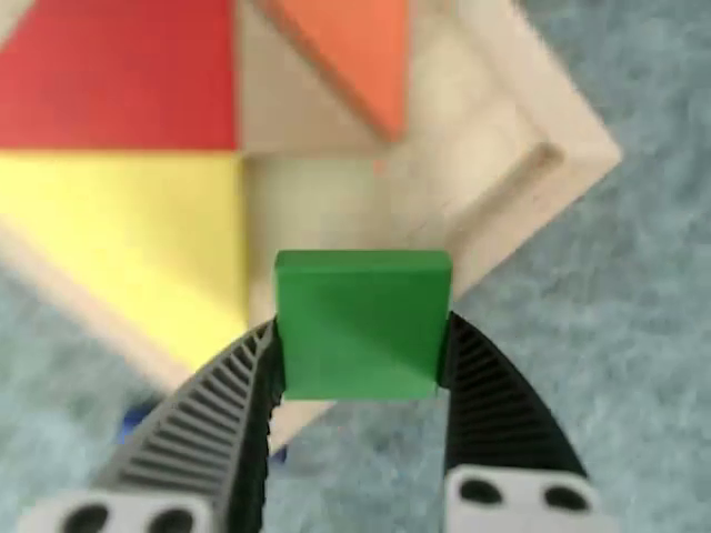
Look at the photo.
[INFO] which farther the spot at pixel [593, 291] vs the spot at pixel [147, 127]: the spot at pixel [593, 291]
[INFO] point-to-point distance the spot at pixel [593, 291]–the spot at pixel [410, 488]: 8.5 cm
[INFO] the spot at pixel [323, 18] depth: 10.7 cm
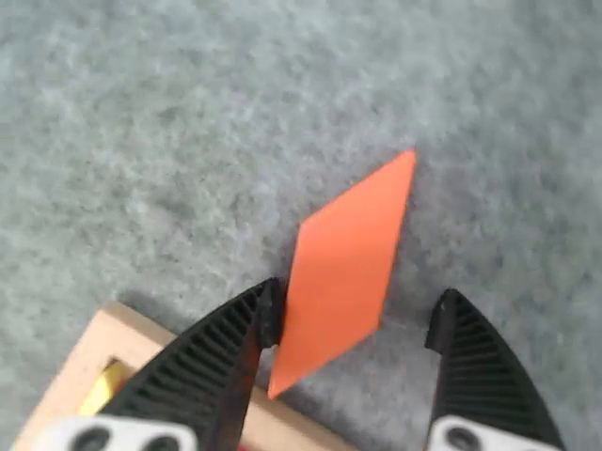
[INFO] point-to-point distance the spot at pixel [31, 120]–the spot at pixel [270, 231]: 7.1 cm
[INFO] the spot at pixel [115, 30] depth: 11.1 cm
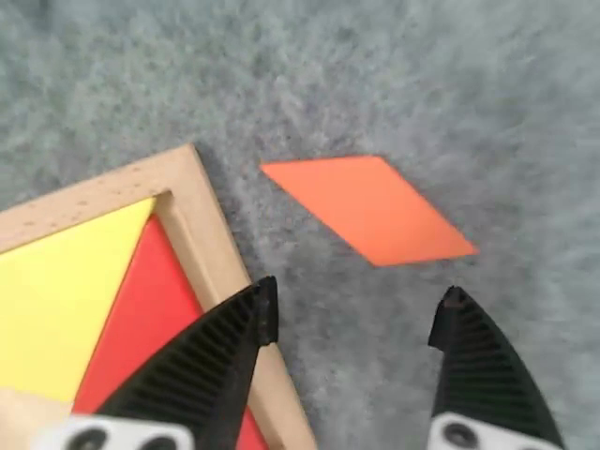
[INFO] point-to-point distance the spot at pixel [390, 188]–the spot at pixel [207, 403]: 8.4 cm
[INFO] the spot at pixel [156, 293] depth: 12.3 cm
